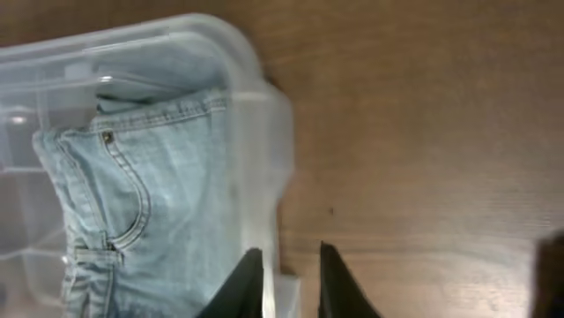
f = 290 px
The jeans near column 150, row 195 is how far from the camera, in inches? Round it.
10 inches
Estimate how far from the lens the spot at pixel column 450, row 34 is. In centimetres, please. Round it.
20 centimetres
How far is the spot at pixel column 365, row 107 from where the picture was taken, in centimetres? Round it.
23 centimetres
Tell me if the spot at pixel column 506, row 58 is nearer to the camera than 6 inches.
no
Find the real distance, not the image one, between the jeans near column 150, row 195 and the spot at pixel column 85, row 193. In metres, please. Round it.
0.06 metres
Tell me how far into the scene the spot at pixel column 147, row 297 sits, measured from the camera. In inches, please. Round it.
10 inches
